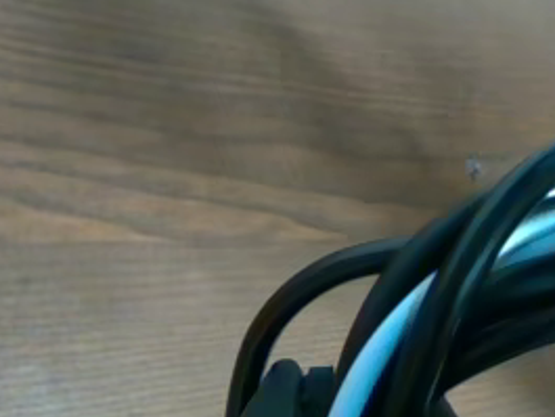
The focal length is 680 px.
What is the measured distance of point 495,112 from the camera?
0.45 meters

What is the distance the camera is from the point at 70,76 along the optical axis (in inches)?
12.94

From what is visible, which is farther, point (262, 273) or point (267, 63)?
point (267, 63)

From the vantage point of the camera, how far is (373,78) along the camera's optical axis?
41.0 centimetres

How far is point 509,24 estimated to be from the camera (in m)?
0.48

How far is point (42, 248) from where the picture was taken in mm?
309

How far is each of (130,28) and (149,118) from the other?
0.156 feet

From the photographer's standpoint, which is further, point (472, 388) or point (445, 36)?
point (445, 36)

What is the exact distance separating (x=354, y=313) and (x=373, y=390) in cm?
29.5

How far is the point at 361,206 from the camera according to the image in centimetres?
38.8

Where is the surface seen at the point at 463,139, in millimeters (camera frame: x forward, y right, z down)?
(434, 123, -45)

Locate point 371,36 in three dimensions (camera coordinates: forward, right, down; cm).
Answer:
(41.6, 5.9, -10.7)

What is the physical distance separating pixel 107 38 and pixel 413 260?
0.948 feet

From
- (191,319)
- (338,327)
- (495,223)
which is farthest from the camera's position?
(338,327)

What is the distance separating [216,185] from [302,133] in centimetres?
6.1

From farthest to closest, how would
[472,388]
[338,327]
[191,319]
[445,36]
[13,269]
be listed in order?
[445,36], [472,388], [338,327], [191,319], [13,269]

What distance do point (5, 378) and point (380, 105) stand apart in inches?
9.65

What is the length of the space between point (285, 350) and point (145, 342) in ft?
0.23

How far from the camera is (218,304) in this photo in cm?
34.0

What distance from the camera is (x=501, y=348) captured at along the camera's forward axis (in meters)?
0.08

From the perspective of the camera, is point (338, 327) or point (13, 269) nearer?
point (13, 269)

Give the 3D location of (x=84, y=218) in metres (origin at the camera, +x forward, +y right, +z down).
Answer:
(0.320, -0.086, 0.004)

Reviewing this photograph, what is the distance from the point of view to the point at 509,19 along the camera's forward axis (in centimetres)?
47.9
